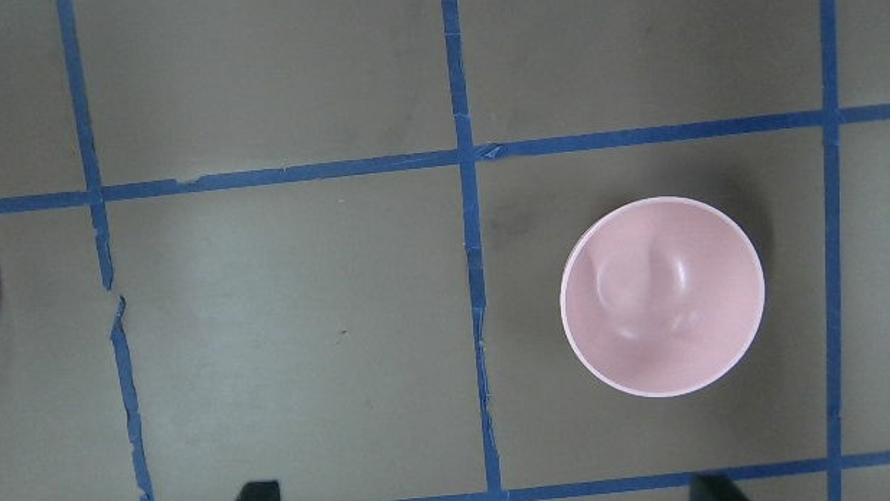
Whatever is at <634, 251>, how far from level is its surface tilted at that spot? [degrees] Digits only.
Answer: 7
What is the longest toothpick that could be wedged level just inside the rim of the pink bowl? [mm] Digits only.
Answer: 112
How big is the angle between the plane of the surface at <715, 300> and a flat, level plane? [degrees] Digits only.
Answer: 63
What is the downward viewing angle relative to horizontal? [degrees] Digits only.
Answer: 81
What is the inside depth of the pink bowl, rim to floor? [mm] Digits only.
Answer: 53
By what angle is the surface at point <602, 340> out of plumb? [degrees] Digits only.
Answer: 27
